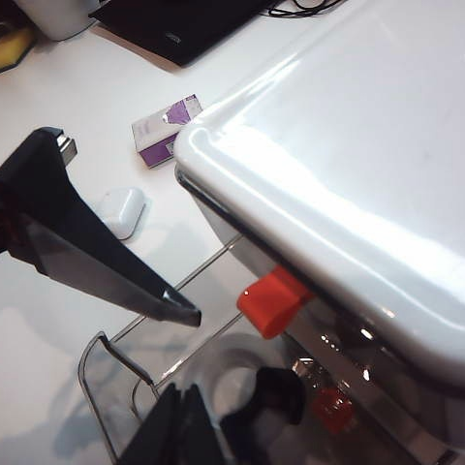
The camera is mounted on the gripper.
**Should the TCP slide left or right to align with the tape near (239, 387)?**
right

**depth of the tape near (239, 387)
(Unit: millimeters) Digits only.**
245

